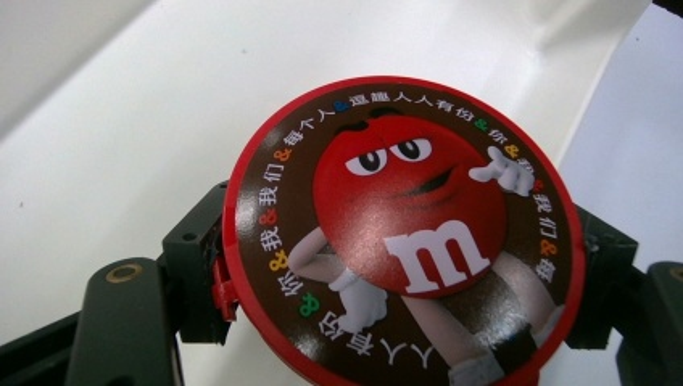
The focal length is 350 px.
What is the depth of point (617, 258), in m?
0.073
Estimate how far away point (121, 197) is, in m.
0.143
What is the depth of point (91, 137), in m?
0.149
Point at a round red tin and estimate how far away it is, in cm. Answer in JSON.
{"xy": [398, 234], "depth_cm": 7.0}
